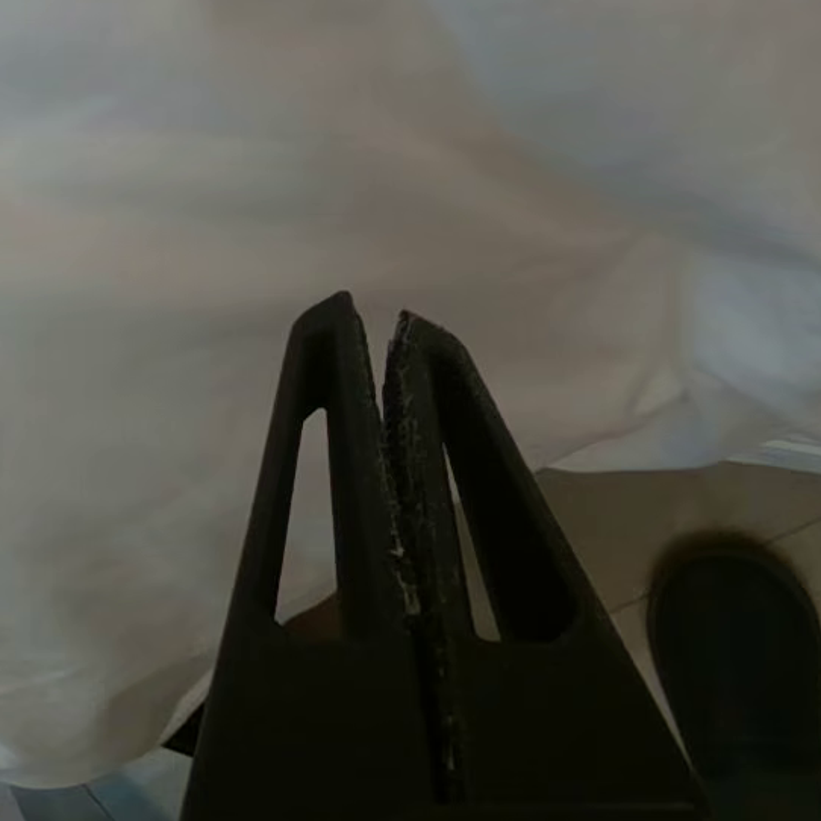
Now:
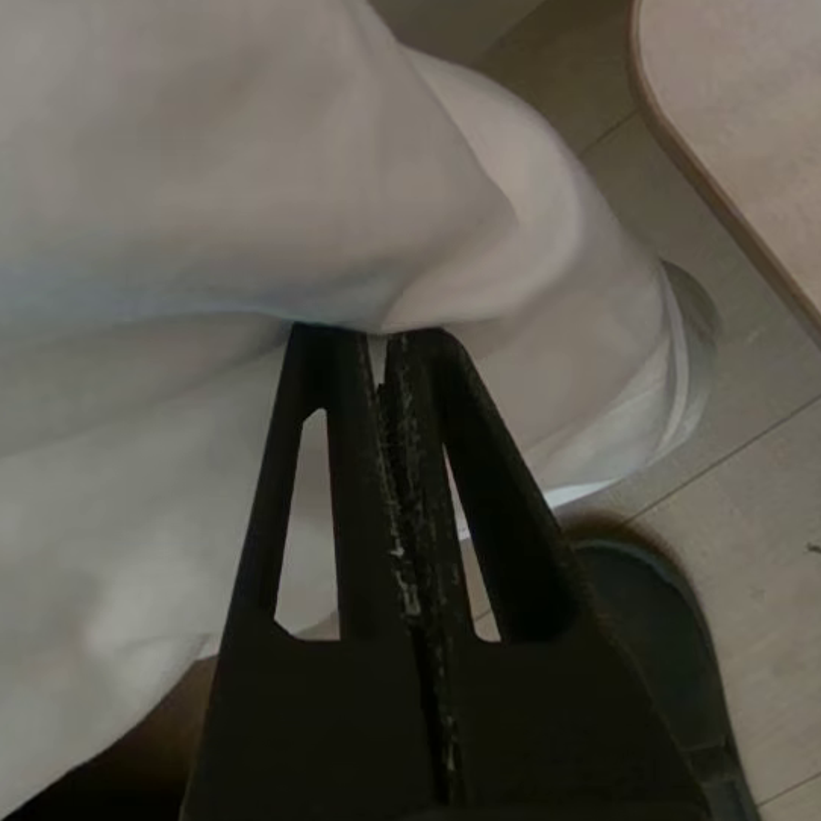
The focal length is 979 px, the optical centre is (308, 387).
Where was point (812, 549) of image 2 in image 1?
out of view
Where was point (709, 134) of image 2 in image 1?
out of view
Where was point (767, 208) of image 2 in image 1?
out of view
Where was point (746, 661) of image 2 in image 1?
out of view
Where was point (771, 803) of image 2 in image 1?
out of view
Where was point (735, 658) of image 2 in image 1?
out of view
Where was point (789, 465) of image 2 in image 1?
out of view
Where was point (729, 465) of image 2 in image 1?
out of view
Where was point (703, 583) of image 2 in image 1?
out of view
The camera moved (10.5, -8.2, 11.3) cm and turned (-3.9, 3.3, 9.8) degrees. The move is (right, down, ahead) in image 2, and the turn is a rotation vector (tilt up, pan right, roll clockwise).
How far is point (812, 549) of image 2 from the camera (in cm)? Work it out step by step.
In image 1: out of view, so can't triangulate
Depth by eye ≈ 63.4 cm
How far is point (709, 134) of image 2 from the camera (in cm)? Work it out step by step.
In image 1: out of view, so can't triangulate
Depth by eye ≈ 13.1 cm
